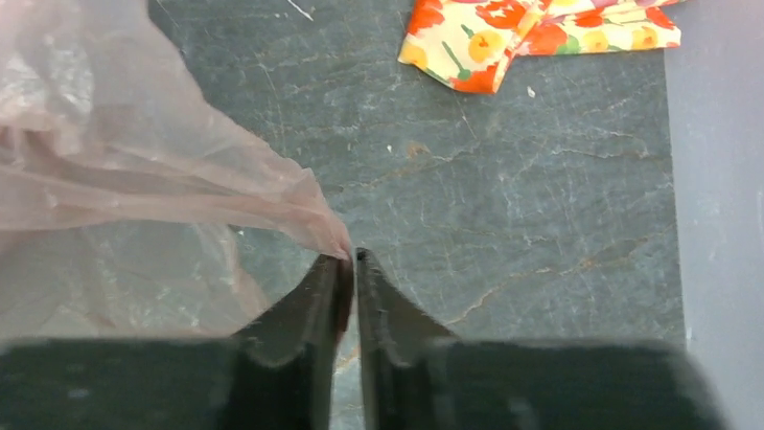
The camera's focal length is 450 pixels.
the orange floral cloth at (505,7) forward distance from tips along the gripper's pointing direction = 259 mm
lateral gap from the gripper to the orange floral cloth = right 121 mm
